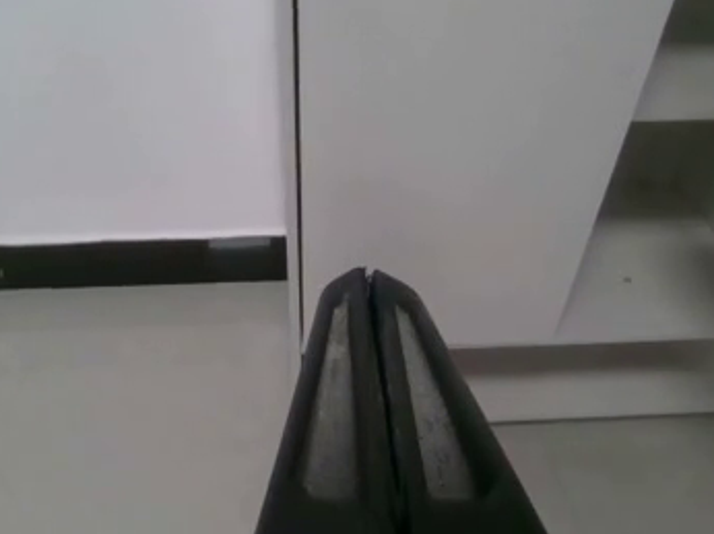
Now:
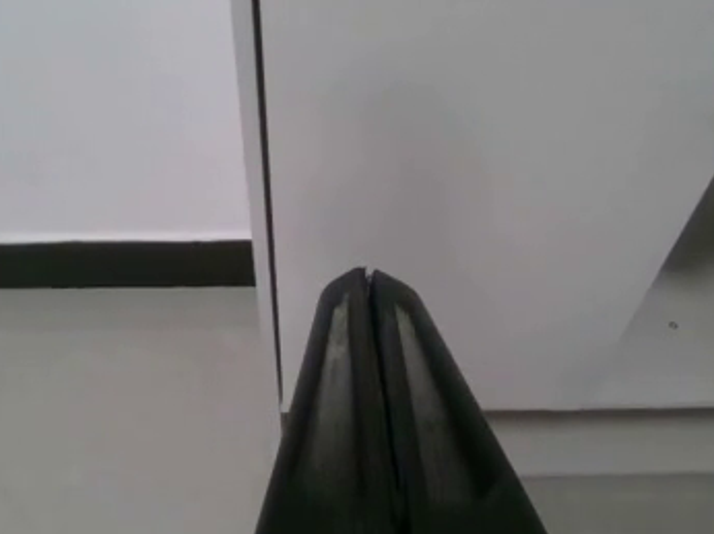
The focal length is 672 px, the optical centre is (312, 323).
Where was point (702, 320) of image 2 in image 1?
[647, 274]
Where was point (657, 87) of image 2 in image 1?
[583, 51]
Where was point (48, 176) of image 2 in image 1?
[92, 181]
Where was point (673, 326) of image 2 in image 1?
[624, 279]
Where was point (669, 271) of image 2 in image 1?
[618, 239]
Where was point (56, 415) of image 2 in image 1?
[99, 386]
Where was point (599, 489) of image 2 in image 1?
[575, 429]
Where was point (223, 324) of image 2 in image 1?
[241, 310]
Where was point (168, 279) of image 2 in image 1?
[190, 274]
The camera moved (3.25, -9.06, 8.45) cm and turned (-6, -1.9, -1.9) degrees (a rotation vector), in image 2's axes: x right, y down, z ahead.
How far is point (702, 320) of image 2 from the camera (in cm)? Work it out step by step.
Match in image 1: (647, 274)
Lens distortion: small
With the camera's turn undone = (647, 274) rotated by (6, 1.9, 1.9) degrees = (682, 213)
Disparity in y = 213 - 320 = -107 px
Pixels from centre = 213 - 323 = -110 px
Depth = (focal length * move down - pixels from centre * move ahead) / disparity = (672 * (-9.06) - (-110) * 8.45) / (-107) = (-6088.32 - (-929.5)) / (-107) = -5158.82 / (-107) = 48.2 cm
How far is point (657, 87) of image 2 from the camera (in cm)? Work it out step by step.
Match in image 1: (583, 51)
Lens distortion: small
With the camera's turn undone = (583, 51) rotated by (6, 1.9, 1.9) degrees = (634, -29)
Disparity in y = -29 - 87 = -116 px
Pixels from centre = -29 - 323 = -352 px
Depth = (focal length * move down - pixels from centre * move ahead) / disparity = (672 * (-9.06) - (-352) * 8.45) / (-116) = (-6088.32 - (-2974.4)) / (-116) = -3113.92 / (-116) = 26.8 cm
